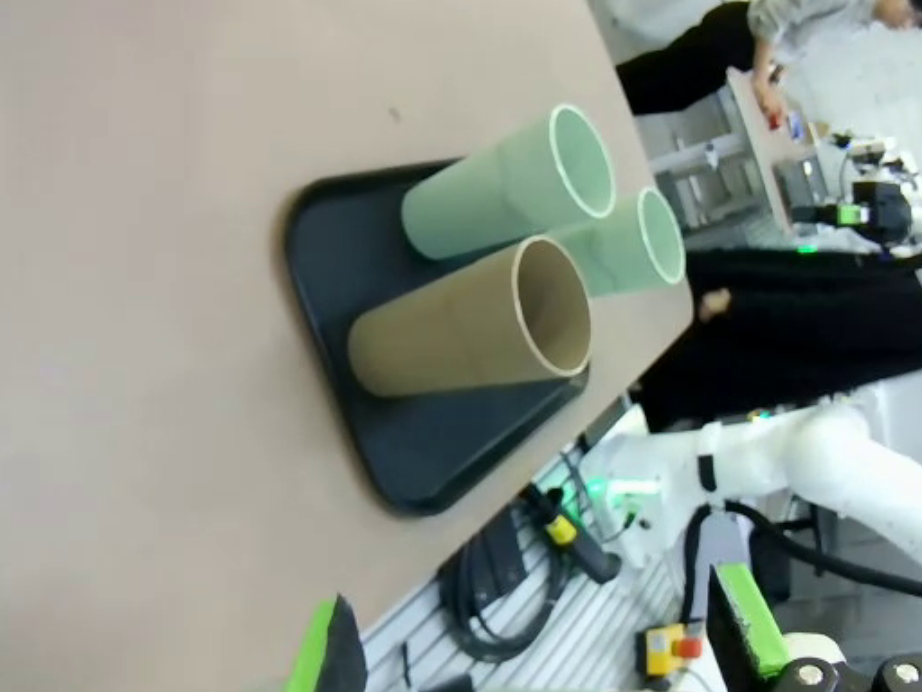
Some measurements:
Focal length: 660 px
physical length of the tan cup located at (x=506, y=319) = 16.7 centimeters.
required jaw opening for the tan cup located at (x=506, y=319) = 7.3 centimeters.
